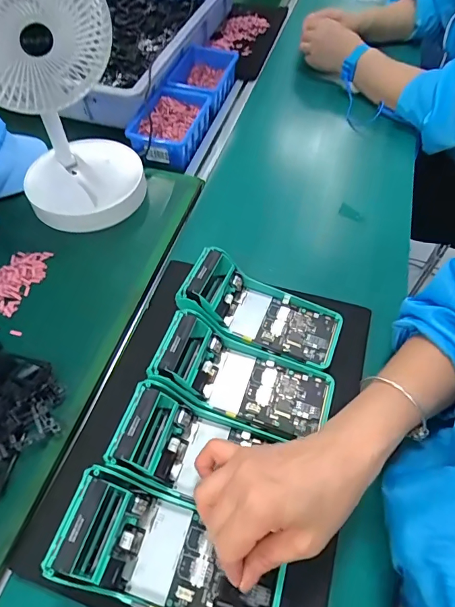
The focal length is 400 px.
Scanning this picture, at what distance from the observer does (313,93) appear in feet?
2.568

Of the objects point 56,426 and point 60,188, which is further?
point 60,188

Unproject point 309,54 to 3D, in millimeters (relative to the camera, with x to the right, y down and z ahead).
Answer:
(153, -468, 742)

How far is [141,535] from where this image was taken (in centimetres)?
32.8

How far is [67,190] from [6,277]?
0.137 m

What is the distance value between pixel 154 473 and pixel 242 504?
8.3cm

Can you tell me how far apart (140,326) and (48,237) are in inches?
7.24

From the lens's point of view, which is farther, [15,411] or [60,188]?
[60,188]

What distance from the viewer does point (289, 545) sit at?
0.275m

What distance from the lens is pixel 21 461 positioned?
0.362 m

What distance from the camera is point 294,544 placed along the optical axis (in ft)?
0.898

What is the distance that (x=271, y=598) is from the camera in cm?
30.4

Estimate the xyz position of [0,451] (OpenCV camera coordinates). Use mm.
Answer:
(-203, 133, 356)

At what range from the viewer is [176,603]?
0.992 feet

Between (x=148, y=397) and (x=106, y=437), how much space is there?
0.102 m

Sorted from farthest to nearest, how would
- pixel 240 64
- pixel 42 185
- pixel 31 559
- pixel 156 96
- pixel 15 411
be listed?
pixel 240 64 > pixel 156 96 > pixel 42 185 > pixel 15 411 > pixel 31 559

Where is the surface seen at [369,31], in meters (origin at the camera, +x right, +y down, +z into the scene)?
(0.302, -0.578, 0.840)

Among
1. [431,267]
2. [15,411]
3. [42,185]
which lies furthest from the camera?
[431,267]

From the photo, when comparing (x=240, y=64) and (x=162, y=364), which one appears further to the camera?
(x=240, y=64)

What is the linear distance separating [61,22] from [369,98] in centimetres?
52.2

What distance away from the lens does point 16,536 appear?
33.5 centimetres

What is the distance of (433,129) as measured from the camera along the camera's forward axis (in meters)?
0.645
